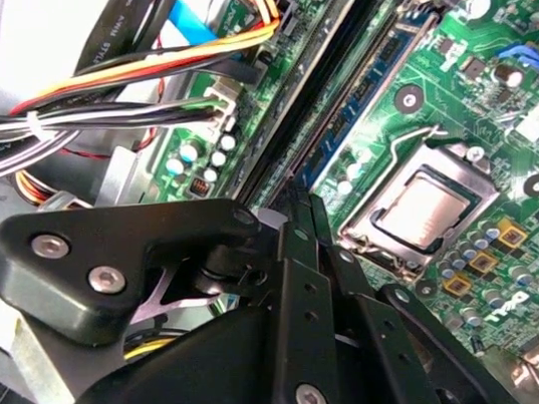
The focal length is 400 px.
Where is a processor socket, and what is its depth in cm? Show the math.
Position in the image: (408, 220)
Edge pixels: (369, 259), (467, 161)
Apparent size = sqrt((467 - 369)^2 + (259 - 161)^2) = 139 px
Physical size: about 6.5 cm
Distance = focal length * physical size / apparent size = 400 * 6.5 / 139 = 18.7 cm
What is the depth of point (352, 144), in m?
0.174
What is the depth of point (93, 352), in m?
0.072
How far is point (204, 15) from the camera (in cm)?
15.1
